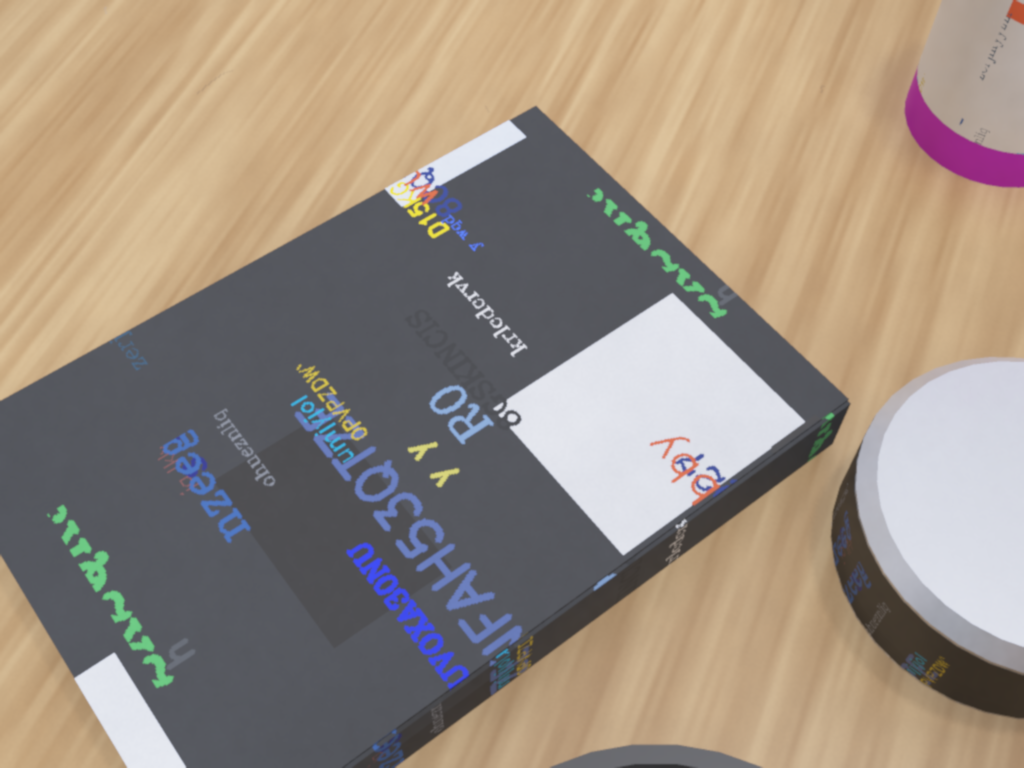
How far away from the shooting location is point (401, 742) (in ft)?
0.928

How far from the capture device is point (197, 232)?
1.245 feet

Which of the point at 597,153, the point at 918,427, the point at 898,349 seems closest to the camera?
the point at 918,427

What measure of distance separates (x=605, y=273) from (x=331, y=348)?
7.7 cm

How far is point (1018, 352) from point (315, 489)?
0.202 metres

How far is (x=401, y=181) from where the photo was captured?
0.362 metres

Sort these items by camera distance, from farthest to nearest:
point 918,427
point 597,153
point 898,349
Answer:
point 597,153
point 898,349
point 918,427

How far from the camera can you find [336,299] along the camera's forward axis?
0.339 metres

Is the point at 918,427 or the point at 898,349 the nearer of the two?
the point at 918,427

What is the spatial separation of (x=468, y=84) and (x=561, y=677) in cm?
20.3

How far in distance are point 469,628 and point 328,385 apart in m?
0.076

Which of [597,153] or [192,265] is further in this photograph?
[597,153]

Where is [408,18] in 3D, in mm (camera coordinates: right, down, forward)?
(-35, -125, 431)

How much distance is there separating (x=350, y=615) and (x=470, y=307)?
0.092 metres

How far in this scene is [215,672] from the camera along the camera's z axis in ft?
0.928

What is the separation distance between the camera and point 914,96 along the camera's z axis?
39.9cm

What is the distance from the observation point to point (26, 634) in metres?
0.310

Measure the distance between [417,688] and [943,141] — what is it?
0.778ft

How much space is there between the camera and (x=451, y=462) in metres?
0.313

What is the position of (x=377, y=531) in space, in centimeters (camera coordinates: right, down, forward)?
(-3.2, 3.5, 30.2)

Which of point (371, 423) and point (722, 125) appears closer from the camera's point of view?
point (371, 423)

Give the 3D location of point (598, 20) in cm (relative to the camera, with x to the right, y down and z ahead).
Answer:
(3.0, -12.4, 43.1)

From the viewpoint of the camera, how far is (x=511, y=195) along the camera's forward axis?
0.360 m
